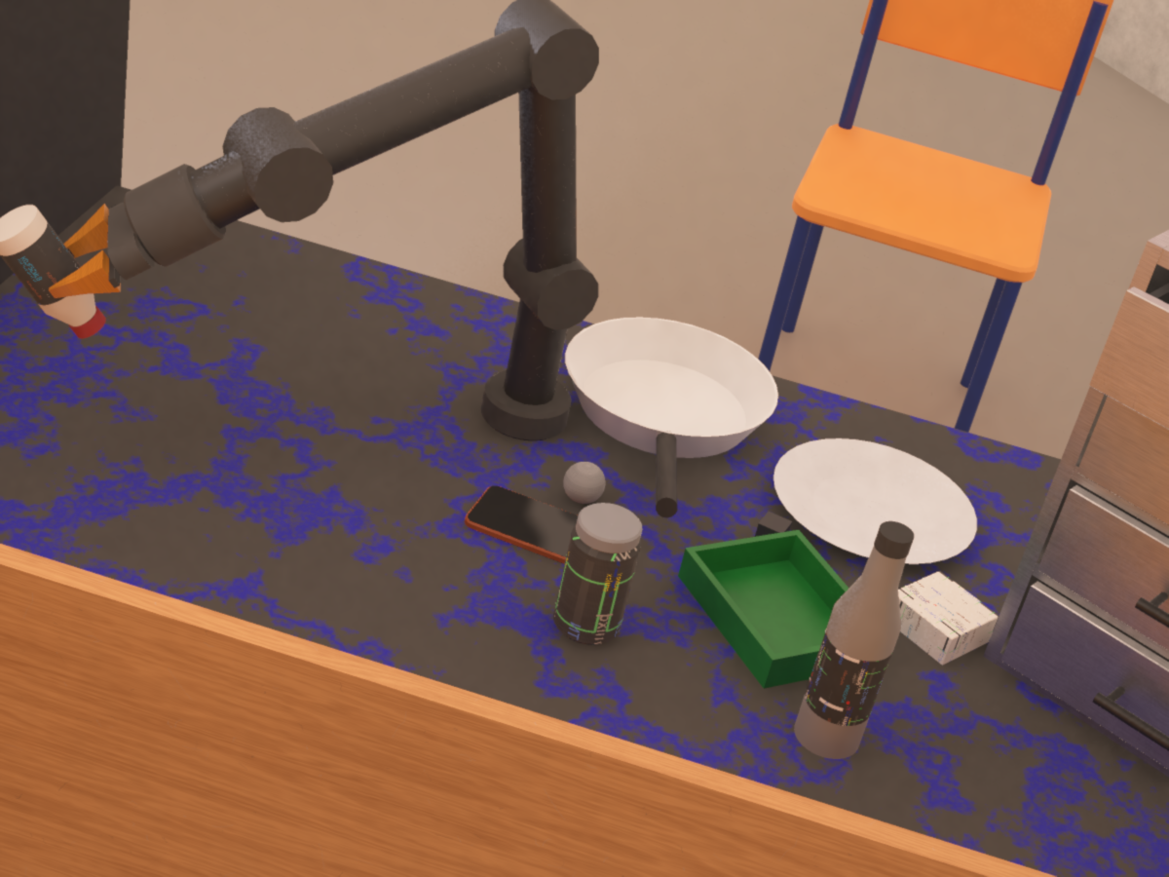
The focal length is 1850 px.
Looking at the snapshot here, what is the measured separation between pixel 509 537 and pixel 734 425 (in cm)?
36.5

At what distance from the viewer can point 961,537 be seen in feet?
6.35

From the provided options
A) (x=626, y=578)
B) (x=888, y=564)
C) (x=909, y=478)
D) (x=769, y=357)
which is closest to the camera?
(x=888, y=564)

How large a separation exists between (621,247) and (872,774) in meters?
2.46

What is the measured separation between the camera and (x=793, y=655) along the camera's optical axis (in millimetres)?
1693

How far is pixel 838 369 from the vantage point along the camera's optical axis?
3.72 metres

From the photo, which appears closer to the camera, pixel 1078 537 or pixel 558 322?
pixel 1078 537

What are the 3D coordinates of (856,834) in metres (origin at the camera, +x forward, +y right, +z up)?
(1.224, 0.180, -0.262)

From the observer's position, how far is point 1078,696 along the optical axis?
1.73m

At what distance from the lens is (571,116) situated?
1.77 m

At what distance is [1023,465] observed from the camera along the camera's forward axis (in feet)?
6.93

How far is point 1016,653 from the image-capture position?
176.0cm

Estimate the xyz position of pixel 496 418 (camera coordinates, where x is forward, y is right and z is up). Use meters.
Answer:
(1.961, -0.093, 0.021)

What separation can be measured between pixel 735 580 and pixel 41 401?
719mm

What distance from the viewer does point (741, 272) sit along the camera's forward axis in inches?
157.19

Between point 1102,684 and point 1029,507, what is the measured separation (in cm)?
36.7

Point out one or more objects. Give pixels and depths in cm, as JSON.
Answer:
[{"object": "bottle", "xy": [46, 268], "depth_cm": 159.1}, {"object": "ball", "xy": [584, 482], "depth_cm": 186.3}]

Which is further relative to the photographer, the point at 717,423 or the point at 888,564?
the point at 717,423
